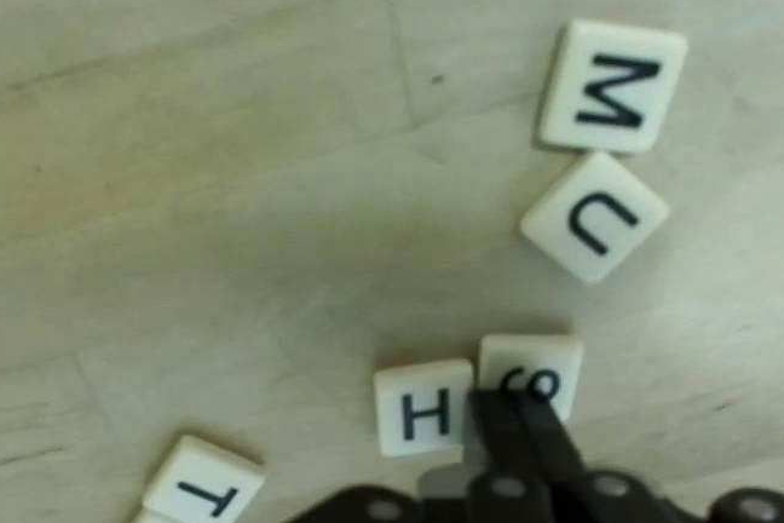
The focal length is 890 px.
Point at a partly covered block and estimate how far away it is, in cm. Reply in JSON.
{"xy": [532, 363], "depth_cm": 16.8}
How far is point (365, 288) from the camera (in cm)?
15.7
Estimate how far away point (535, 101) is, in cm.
14.0
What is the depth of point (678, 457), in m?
0.19
